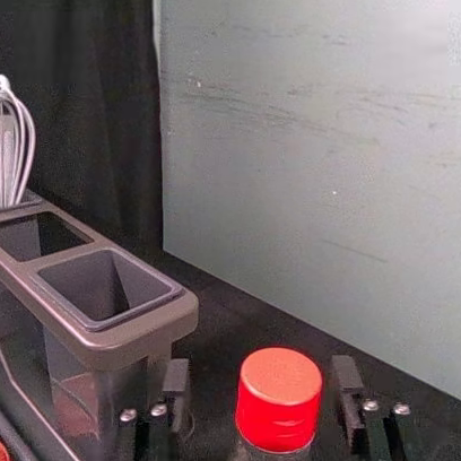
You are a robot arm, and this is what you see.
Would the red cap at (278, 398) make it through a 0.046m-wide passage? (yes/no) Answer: Yes
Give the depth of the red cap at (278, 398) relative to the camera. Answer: 146mm
